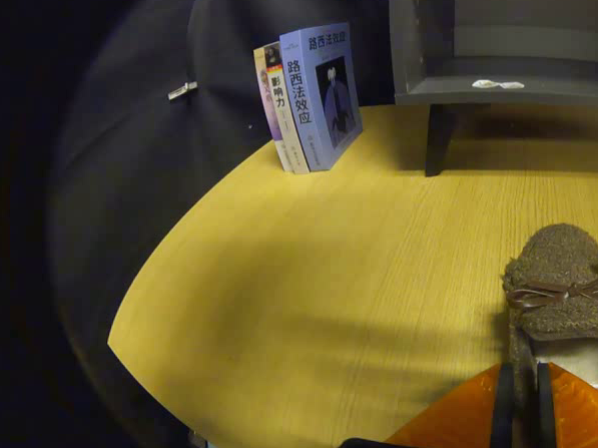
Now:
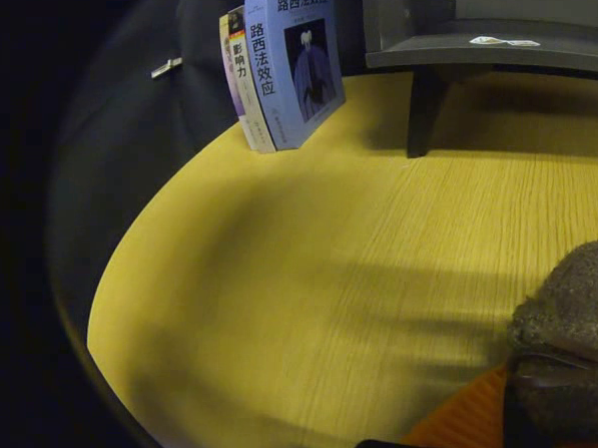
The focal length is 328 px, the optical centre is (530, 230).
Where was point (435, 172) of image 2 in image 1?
[448, 188]
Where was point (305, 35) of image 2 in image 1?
[330, 71]
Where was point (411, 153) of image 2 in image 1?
[428, 173]
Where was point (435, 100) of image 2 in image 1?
[447, 130]
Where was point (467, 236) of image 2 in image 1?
[477, 231]
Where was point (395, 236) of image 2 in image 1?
[423, 232]
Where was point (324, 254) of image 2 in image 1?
[368, 247]
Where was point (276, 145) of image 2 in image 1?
[310, 167]
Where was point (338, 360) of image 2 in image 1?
[385, 317]
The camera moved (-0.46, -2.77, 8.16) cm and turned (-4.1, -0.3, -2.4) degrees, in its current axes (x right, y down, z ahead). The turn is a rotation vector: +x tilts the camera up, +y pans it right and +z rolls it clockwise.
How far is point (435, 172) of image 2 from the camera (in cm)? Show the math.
In image 1: (448, 188)
Lens distortion: too large to triangulate
Depth by eye: about 27.3 cm
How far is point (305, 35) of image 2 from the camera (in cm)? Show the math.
In image 1: (330, 71)
Lens distortion: too large to triangulate
Depth by eye: about 23.8 cm
